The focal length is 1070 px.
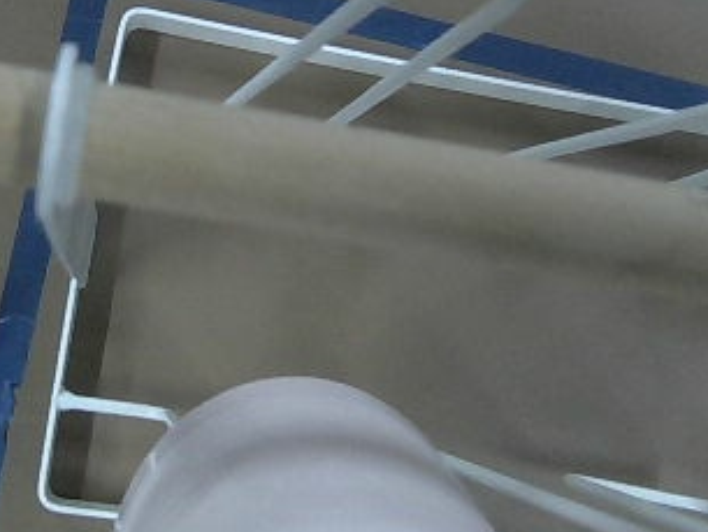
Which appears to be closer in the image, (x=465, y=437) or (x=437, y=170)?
(x=437, y=170)

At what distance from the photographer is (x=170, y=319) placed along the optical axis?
286 mm

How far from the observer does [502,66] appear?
31.2 cm

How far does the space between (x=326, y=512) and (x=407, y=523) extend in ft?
0.033

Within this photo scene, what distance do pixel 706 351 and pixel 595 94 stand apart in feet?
0.262

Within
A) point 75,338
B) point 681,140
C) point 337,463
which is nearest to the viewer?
point 337,463

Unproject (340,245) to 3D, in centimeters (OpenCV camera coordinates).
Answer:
(-0.4, -0.6, 29.7)

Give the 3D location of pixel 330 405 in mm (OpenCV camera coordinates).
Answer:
(-4, 23, 180)

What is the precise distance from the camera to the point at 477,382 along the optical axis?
0.302 m

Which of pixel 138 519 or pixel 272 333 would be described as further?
pixel 272 333

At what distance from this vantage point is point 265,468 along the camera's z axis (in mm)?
151

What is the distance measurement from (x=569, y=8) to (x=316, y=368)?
0.129 meters

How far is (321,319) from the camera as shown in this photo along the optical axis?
0.294 m

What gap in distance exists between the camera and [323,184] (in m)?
0.119

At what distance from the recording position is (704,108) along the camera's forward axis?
1.038ft

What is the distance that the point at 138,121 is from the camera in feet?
0.376

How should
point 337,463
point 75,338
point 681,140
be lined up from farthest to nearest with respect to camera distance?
point 681,140, point 75,338, point 337,463

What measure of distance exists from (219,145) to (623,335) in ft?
0.714

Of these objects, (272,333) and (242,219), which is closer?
(242,219)

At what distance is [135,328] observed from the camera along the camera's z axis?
11.16 inches

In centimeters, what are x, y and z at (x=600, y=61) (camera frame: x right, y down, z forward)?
(7.1, -6.0, 31.8)

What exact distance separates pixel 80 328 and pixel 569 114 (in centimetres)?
15.1
